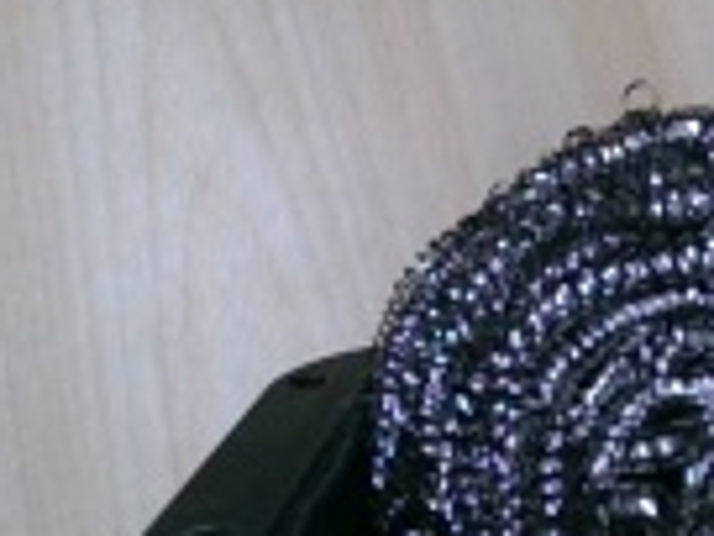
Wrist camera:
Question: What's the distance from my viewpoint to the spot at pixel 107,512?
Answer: The spot at pixel 107,512 sits about 17.1 centimeters away.

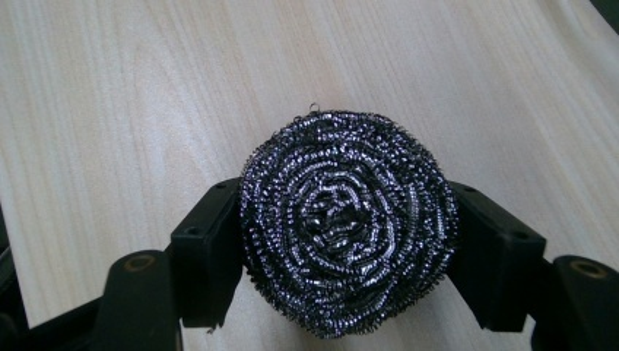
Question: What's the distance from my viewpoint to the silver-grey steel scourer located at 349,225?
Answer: The silver-grey steel scourer located at 349,225 sits about 7.5 centimeters away.

